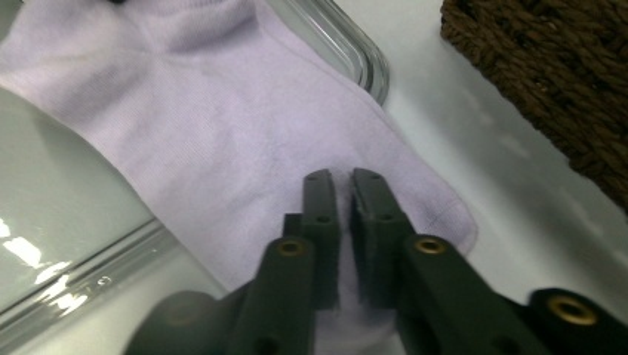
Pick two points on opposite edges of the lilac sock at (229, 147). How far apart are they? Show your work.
Real size: about 8.4 cm
Edge pixels: (163, 221), (316, 52)
Apparent size = sqrt((316 - 163)^2 + (221 - 52)^2) = 228 px
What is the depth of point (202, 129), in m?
0.105
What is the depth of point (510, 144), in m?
0.126
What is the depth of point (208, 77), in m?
0.116
